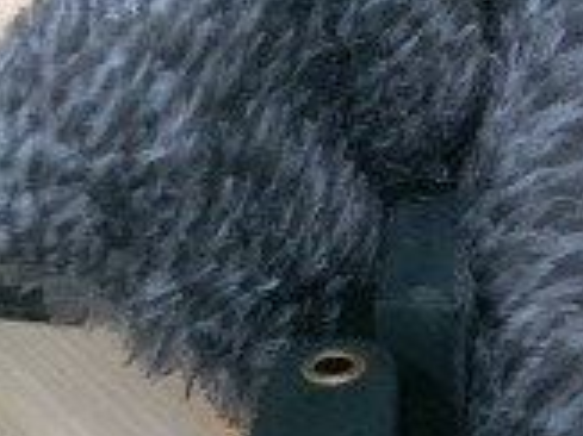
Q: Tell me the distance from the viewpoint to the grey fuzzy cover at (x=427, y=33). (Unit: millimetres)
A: 100mm.
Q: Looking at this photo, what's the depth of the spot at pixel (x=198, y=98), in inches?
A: 3.8in.
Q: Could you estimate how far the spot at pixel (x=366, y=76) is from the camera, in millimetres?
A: 104mm.
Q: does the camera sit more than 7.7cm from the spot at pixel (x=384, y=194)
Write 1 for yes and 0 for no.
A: 1
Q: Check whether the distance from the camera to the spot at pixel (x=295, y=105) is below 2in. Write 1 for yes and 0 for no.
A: 0
